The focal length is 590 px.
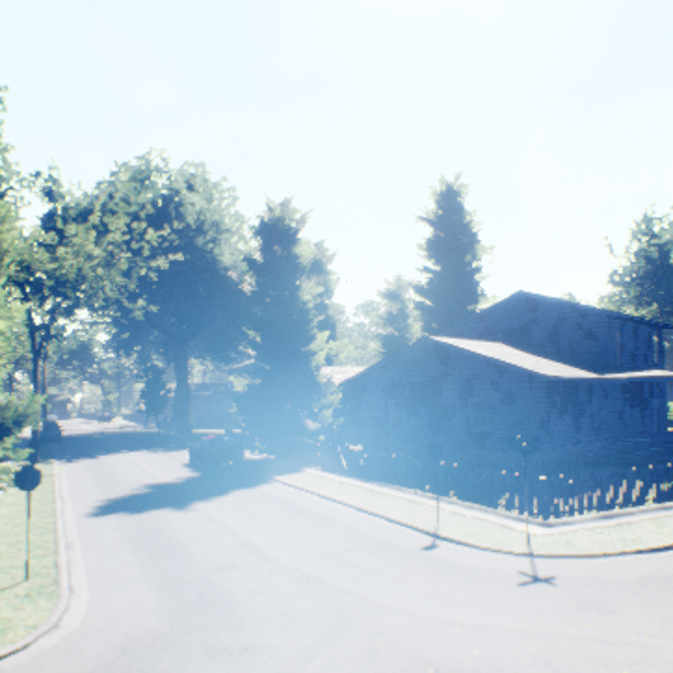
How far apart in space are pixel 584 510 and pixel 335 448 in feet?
44.0

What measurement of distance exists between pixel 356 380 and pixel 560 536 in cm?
1998

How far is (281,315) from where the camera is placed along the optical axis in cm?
3507

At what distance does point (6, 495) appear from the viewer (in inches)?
926

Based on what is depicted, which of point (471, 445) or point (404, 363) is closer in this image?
point (471, 445)

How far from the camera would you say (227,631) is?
9.39 metres

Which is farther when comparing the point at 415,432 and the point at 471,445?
the point at 415,432

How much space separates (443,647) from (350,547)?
614 cm

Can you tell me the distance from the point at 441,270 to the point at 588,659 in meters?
51.5

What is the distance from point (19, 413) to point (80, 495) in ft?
15.7

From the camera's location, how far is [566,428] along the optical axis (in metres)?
29.1

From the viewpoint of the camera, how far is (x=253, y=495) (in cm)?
2279

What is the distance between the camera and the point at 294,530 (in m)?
16.5

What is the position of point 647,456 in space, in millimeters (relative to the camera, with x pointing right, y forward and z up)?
(17620, 33178, -6862)

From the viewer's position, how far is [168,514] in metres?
19.4

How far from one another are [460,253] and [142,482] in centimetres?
4143

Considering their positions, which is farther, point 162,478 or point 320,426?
point 320,426

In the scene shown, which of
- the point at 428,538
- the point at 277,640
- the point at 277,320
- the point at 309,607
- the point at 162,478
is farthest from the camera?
the point at 277,320

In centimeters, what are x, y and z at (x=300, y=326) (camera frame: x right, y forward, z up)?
(-208, 3491, 50)

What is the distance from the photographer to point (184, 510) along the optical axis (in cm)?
2000

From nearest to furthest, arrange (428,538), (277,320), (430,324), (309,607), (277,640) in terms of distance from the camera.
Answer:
1. (277,640)
2. (309,607)
3. (428,538)
4. (277,320)
5. (430,324)

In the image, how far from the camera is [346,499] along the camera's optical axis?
822 inches

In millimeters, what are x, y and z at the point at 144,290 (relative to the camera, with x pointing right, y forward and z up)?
(-19618, 61294, 4474)
